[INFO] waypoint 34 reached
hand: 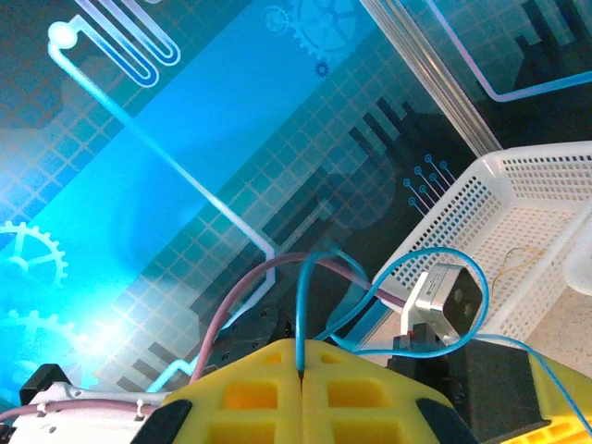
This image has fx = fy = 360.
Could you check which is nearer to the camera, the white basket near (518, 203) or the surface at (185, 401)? The surface at (185, 401) is nearer.
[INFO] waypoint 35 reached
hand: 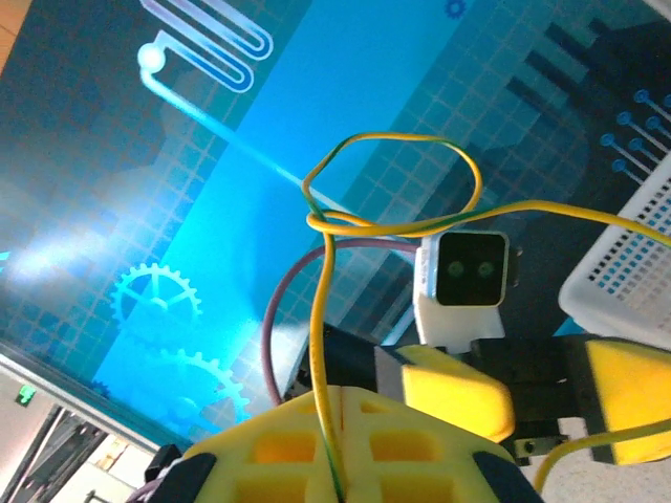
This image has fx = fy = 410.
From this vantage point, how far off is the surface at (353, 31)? 58.2 cm from the camera.
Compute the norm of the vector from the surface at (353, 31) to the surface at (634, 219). 44.7 cm or so.
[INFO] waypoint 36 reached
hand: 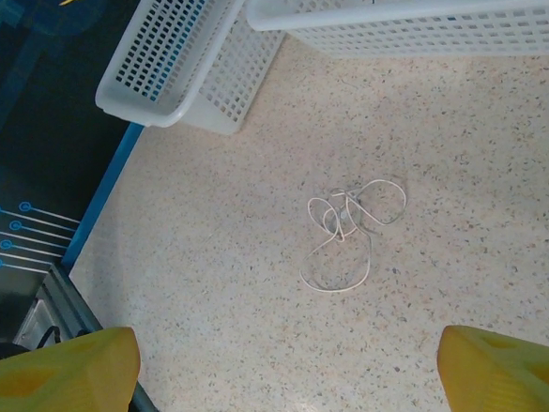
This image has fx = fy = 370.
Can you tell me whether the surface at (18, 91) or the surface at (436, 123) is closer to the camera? The surface at (436, 123), by the look of it.
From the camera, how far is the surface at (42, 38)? I'd say 58.7 cm.
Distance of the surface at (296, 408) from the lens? I'd estimate 30.8 cm.
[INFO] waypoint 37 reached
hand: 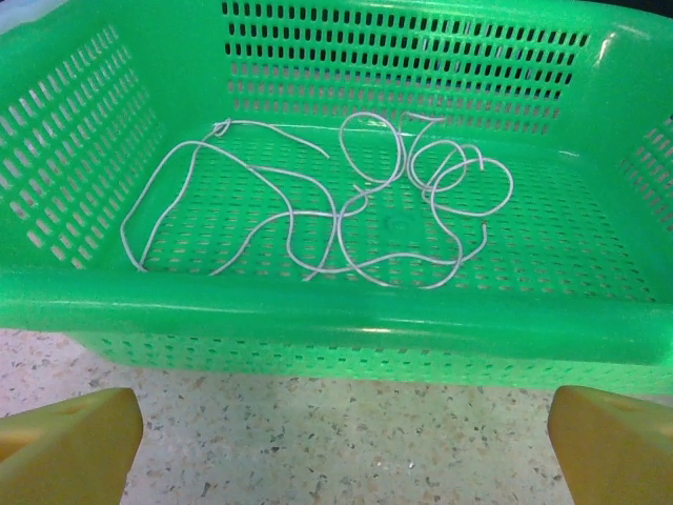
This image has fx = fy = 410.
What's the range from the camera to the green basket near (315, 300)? Depth: 9.0 cm.
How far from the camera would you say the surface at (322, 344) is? About 9.4 cm.
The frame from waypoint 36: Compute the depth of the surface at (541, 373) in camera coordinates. Roughly 6.9 cm.
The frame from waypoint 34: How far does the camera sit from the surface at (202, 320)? 70.2 cm, roughly.
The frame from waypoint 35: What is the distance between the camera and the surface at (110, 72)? Approximately 60.3 cm.
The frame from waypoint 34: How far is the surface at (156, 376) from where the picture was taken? Roughly 69.2 cm from the viewpoint.
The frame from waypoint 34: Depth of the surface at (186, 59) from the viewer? Looks like 63.1 cm.
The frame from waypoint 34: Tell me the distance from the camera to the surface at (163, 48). About 61.8 cm from the camera.
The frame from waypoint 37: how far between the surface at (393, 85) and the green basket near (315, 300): Approximately 24.5 cm.
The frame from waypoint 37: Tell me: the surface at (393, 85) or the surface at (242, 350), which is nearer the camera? Should be the surface at (242, 350).
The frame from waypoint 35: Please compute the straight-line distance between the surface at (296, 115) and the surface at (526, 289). It comes to 45.2 cm.
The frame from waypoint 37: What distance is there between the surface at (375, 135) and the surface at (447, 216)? About 9.1 cm apart.
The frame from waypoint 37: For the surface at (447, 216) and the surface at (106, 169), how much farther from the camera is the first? by 4.1 cm
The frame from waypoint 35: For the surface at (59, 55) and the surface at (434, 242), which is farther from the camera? The surface at (59, 55) sits farther back.
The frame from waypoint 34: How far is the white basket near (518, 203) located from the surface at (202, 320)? My estimate is 63.7 cm.
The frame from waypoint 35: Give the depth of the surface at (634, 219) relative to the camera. Around 50.2 cm.
